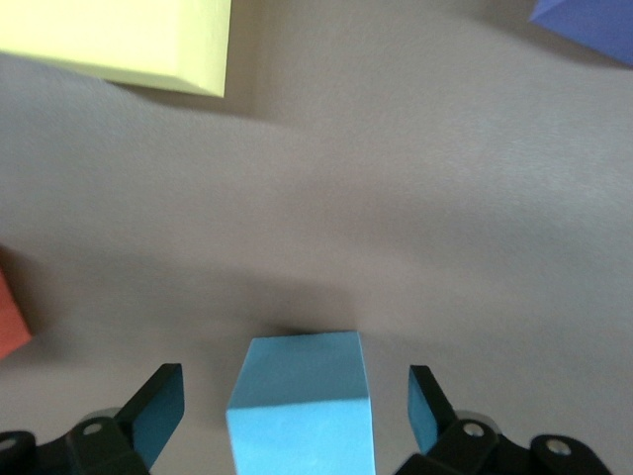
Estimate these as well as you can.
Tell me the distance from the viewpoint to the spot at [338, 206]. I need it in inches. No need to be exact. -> The distance from the camera to the spot at [338, 206] is 8 inches.
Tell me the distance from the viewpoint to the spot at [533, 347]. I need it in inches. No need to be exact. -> The distance from the camera to the spot at [533, 347] is 8 inches.
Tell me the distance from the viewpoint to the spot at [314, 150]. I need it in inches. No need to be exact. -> The distance from the camera to the spot at [314, 150] is 7 inches.
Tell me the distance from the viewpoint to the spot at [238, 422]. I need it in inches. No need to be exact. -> The distance from the camera to the spot at [238, 422] is 6 inches.
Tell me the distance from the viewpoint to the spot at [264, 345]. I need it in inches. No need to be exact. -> The distance from the camera to the spot at [264, 345] is 8 inches.
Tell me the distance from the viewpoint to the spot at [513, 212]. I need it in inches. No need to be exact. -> The distance from the camera to the spot at [513, 212] is 8 inches.
